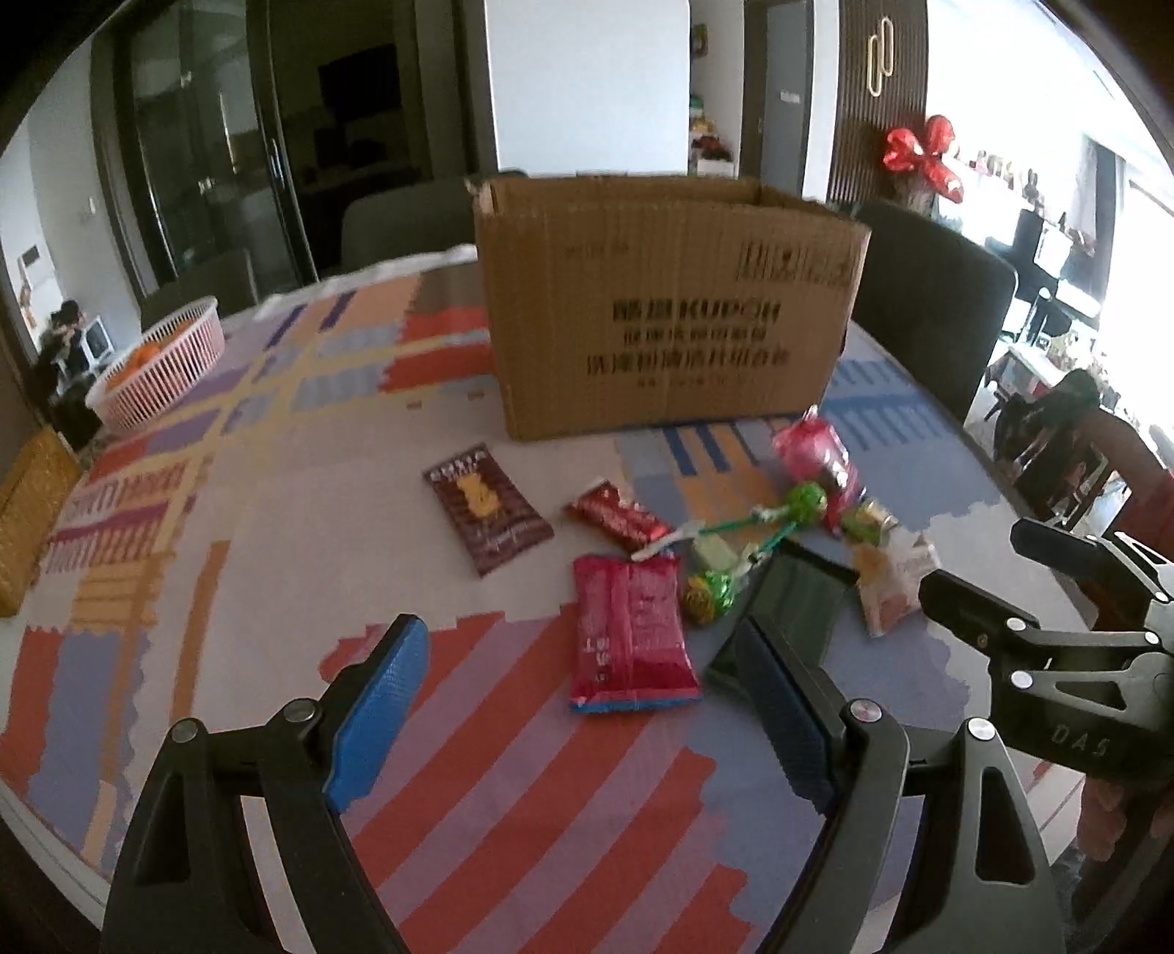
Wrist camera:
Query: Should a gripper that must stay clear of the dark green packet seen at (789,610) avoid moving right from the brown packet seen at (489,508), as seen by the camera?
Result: Yes.
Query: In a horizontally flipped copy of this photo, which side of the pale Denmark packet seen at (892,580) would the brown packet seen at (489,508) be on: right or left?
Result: Right.
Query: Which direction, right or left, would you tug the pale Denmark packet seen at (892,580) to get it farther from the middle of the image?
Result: Right.
